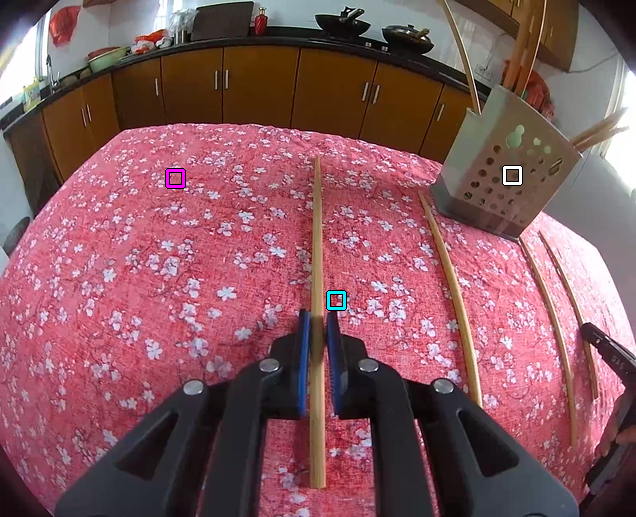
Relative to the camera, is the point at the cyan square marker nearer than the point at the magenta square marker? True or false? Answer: true
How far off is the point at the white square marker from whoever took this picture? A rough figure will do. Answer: 16 cm
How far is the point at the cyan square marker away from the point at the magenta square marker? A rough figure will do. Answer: 18 cm
